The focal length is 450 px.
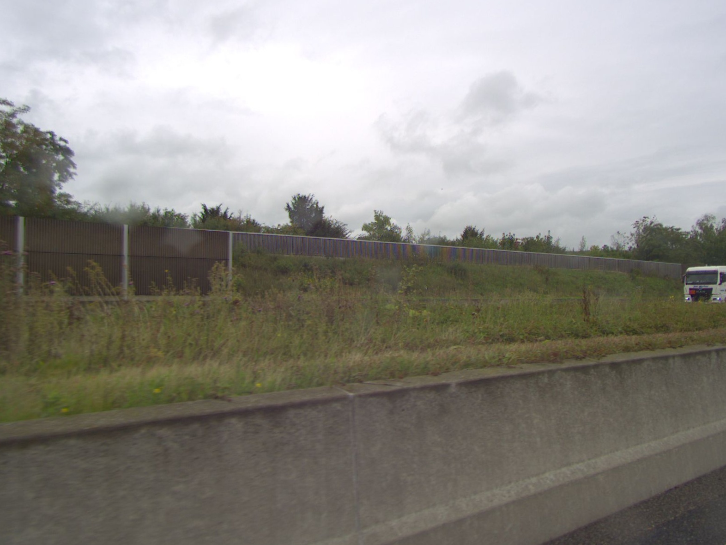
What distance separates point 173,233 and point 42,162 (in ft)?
37.8

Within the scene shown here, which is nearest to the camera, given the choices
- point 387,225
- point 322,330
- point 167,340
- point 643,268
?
point 167,340

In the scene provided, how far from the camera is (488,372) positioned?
9.15ft

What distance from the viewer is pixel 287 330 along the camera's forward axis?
4.85 metres

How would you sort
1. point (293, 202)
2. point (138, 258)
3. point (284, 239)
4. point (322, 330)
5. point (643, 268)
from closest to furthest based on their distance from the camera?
point (322, 330) < point (138, 258) < point (284, 239) < point (293, 202) < point (643, 268)

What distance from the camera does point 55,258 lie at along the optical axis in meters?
19.1

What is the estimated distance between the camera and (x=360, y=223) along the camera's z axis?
43137mm

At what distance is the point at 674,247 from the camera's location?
7026 centimetres

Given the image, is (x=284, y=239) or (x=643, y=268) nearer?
(x=284, y=239)

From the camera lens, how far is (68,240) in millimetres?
19412

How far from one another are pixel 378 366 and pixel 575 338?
3523mm

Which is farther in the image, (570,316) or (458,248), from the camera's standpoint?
(458,248)

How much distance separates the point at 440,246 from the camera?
42.3m

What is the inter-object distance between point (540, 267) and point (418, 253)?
1434cm

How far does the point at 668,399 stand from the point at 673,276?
7083 cm

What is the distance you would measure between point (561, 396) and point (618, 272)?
193 ft

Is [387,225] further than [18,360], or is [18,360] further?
[387,225]

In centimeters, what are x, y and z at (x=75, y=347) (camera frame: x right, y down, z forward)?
(-229, 58, 350)

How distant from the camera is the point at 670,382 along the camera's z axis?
151 inches

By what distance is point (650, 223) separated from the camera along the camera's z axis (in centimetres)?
7449

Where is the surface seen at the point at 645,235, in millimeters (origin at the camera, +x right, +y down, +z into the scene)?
(43942, -5550, 73256)

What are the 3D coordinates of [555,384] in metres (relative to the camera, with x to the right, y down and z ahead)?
(1.24, 0.70, 3.00)

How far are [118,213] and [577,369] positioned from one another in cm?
3145
